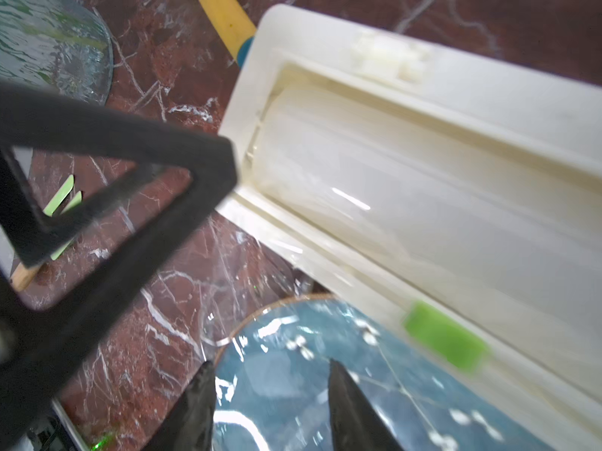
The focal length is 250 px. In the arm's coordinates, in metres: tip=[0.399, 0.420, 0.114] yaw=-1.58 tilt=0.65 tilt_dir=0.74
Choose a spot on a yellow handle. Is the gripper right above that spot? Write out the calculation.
Yellow handle: pixel (231, 22)
Spot straight below the gripper: (324, 313)
Offset right in the picture ≈ -0.066 m
Offset up in the picture ≈ 0.187 m
Picture right, in the arm's axes = (cos(yaw), sin(yaw)) = (cos(-1.58), sin(-1.58)) = (-0.009, -1.000)
Picture up, in the arm's axes = (-sin(yaw), cos(yaw)) = (1.000, -0.009)
Move = offset right × picture right + offset up × picture up = -0.066 × (-0.009, -1.000) + 0.187 × (1.000, -0.009) = (0.188, 0.064) m
Target = tip + move = (0.399, 0.420) + (0.188, 0.064) = (0.587, 0.484) m
Distance to move = √(0.188² + 0.064²) = 0.199 m
Lined up (within 0.02 m)? 0.199 ≥ 0.02, so no
